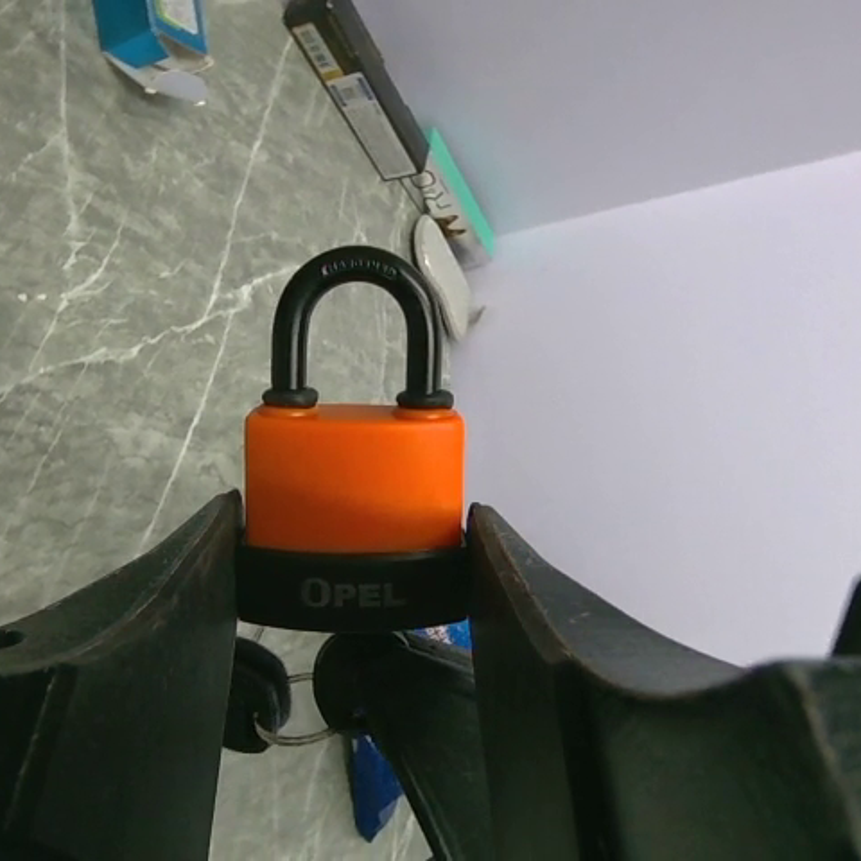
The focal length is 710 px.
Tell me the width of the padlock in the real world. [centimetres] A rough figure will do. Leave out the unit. 4
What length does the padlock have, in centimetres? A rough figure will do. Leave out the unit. 7
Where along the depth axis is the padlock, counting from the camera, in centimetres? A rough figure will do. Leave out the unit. 13
